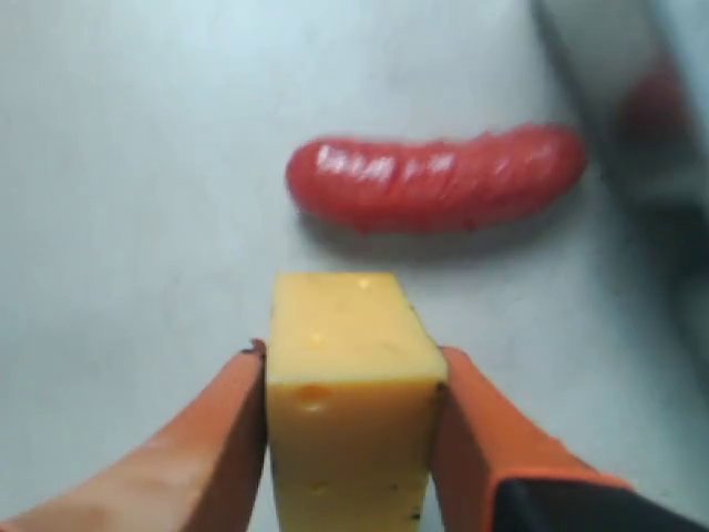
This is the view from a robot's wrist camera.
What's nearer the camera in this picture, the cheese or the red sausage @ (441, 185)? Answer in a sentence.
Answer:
Of the cheese and the red sausage @ (441, 185), the shallower in depth is the cheese.
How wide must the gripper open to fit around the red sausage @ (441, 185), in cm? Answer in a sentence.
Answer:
The physical width of the red sausage @ (441, 185) comes out to 2.8 cm.
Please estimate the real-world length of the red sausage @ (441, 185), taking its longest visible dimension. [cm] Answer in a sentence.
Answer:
From one end to the other, the red sausage @ (441, 185) is roughly 9.2 cm.
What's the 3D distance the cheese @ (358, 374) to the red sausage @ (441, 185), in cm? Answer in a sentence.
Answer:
Going straight from the cheese @ (358, 374) to the red sausage @ (441, 185) covers 7.8 cm.
